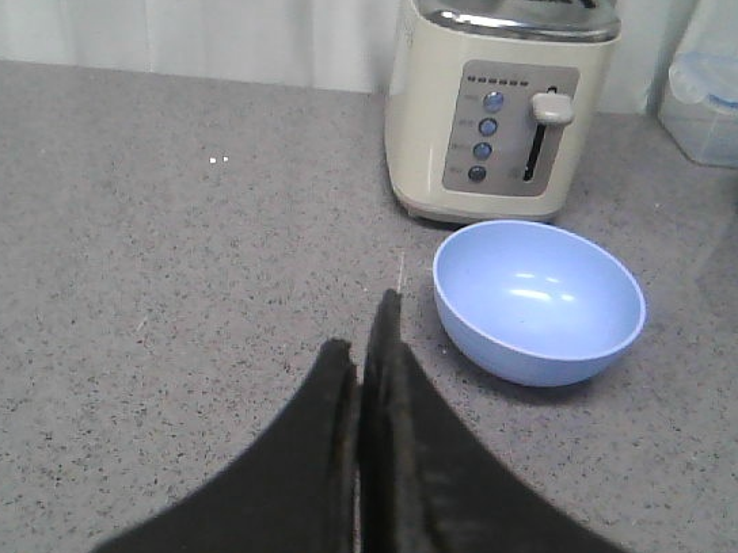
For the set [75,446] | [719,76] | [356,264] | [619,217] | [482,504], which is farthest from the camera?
[719,76]

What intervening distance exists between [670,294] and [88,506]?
1.390 ft

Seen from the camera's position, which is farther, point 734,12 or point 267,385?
point 734,12

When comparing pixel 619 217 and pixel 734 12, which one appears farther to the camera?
pixel 734 12

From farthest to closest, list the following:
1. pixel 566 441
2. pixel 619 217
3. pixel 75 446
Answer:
pixel 619 217
pixel 566 441
pixel 75 446

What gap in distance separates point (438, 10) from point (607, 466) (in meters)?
0.31

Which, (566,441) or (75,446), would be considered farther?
(566,441)

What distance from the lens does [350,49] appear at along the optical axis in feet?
2.39

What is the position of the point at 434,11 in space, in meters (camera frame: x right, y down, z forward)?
(0.045, -0.182, 0.452)

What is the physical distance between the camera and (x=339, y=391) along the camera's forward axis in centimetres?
9.9

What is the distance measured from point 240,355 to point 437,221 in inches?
8.52

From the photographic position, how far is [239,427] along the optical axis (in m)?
0.39

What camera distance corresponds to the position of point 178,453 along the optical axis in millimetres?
375

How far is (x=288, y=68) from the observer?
2.419 ft

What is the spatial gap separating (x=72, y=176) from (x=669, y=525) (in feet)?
1.67

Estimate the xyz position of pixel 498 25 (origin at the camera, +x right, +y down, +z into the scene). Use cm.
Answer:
(8.7, -16.8, 44.1)

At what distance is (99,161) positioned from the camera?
59.1 cm

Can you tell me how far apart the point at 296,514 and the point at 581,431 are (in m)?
0.38

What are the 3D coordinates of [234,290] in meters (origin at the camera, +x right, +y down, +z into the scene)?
(-0.096, 0.010, 0.477)

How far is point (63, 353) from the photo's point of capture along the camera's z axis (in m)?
0.42

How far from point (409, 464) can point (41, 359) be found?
39.7 centimetres

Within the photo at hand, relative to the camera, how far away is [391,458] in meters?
0.08

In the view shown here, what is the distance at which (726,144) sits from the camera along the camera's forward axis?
2.189 feet
